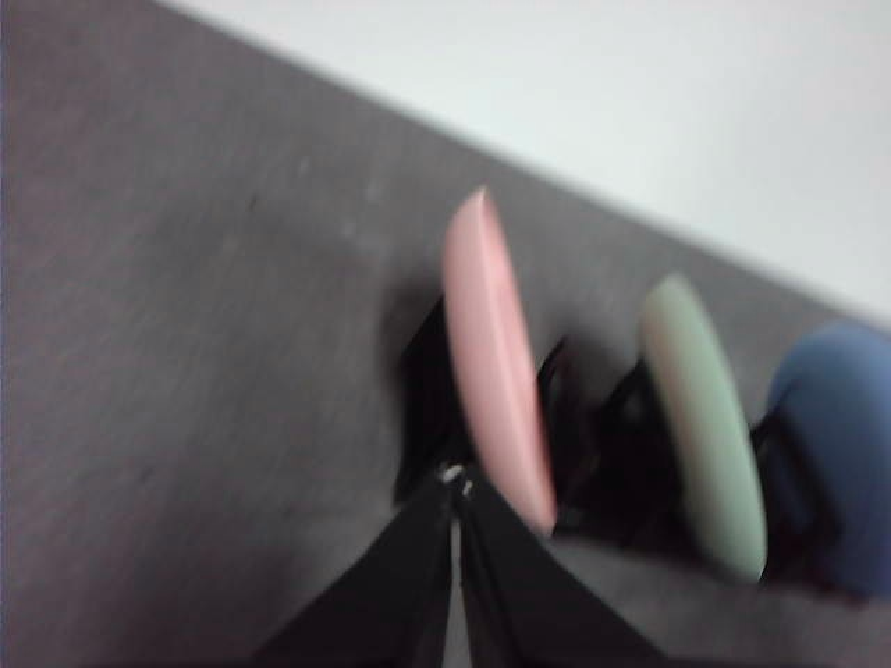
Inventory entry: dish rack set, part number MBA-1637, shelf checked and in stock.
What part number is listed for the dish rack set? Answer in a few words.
MBA-1637

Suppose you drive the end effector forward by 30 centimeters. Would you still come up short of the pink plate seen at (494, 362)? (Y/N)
N.

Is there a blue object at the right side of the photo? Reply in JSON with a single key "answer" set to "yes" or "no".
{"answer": "yes"}

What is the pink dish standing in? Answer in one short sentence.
The pink dish is standing in a black rack.

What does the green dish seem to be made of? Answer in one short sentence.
It seems to be made of a smooth, hard material such as plastic or ceramic.

